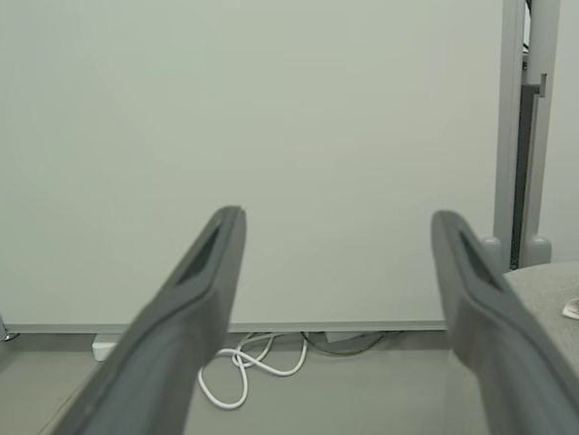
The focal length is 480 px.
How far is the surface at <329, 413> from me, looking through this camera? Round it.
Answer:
About 79 cm.
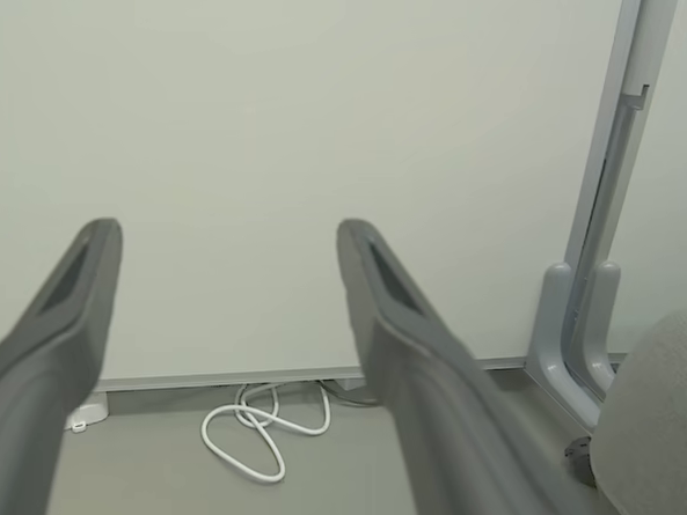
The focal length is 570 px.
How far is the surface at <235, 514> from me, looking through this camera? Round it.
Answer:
About 73 cm.
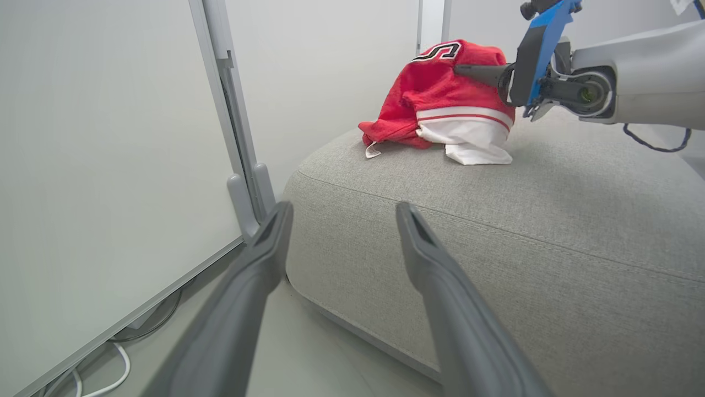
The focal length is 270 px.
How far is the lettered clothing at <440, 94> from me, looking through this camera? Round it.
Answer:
About 35 cm.
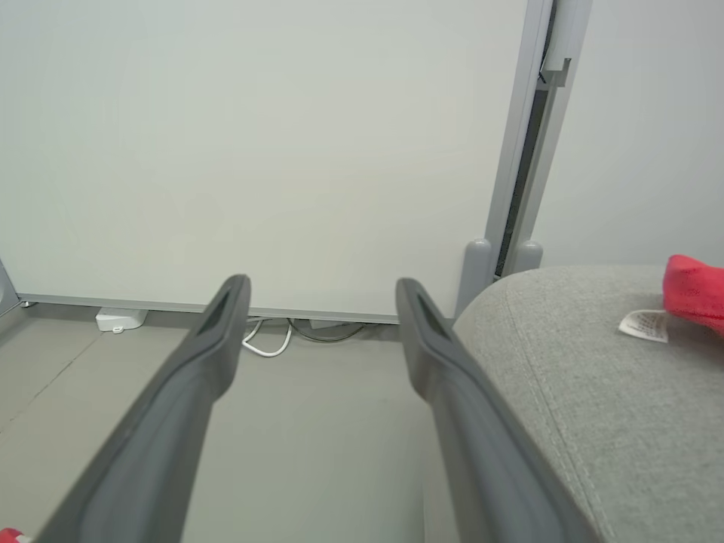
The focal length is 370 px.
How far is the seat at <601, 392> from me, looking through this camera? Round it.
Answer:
About 21 cm.
